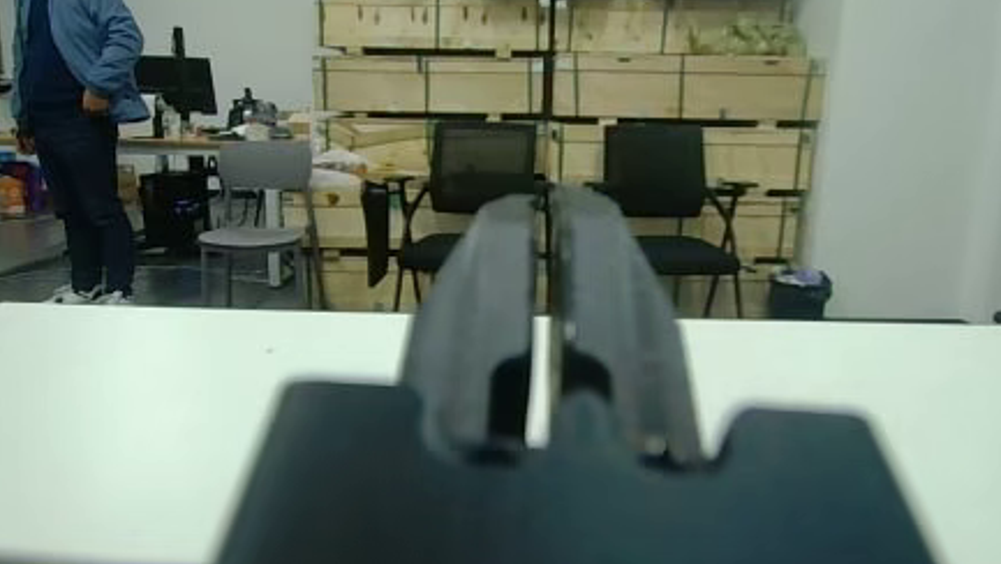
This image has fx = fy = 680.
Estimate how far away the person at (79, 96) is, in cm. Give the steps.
True size ≈ 45.4 cm
Edges: (12, 101), (138, 93)
Apparent size = √((138 − 12)² + (101 − 93)²) = 126 px
Depth = focal length × true size / apparent size = 680 × 45.4 / 126 = 245.0 cm
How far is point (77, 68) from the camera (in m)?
2.262
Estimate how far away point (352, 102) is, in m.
2.847
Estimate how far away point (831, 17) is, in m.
2.455
